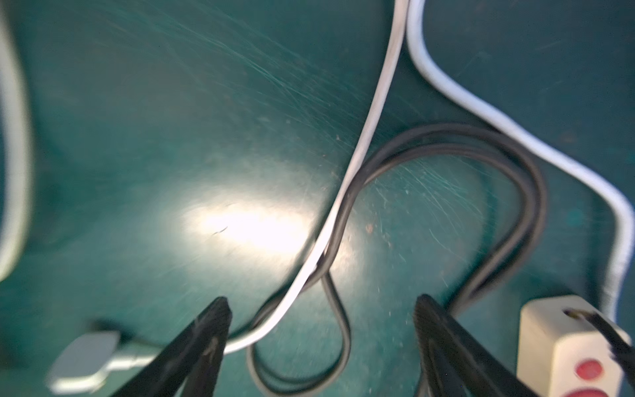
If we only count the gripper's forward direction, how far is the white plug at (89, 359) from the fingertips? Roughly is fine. 4 centimeters
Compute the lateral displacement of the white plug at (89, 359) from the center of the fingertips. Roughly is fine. Left 19 centimeters
